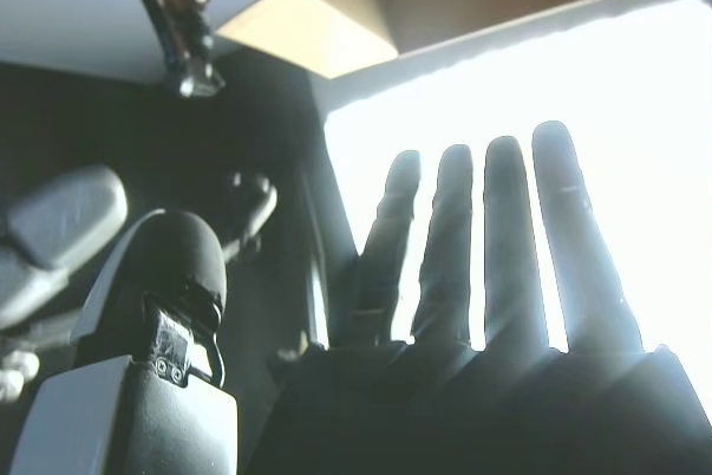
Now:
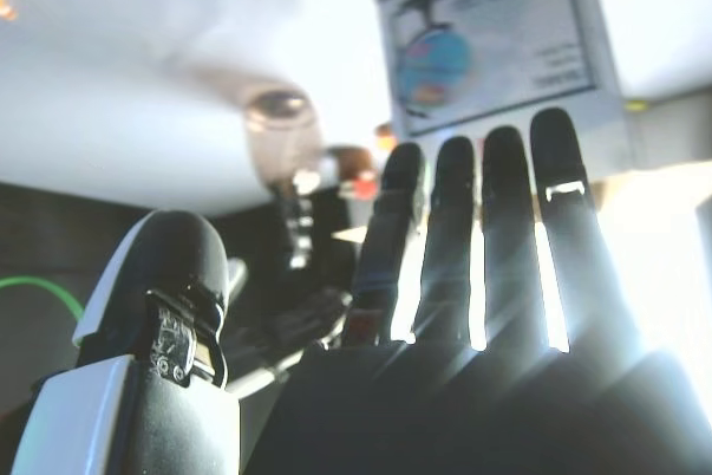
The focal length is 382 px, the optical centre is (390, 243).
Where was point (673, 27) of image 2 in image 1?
out of view
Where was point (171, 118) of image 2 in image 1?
out of view
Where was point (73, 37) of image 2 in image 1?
out of view
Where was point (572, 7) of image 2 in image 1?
out of view
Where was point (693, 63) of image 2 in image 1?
out of view
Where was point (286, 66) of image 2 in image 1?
out of view
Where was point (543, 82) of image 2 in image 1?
out of view
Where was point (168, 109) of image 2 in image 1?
out of view
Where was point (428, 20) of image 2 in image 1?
out of view
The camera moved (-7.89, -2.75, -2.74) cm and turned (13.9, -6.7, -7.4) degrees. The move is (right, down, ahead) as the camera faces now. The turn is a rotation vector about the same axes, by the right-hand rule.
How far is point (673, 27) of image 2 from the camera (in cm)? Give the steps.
Same point in image 1: out of view, so can't triangulate
Estimated depth ≈ 31.4 cm
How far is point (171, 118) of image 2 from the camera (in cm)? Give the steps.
Same point in image 1: out of view, so can't triangulate
Estimated depth ≈ 45.8 cm
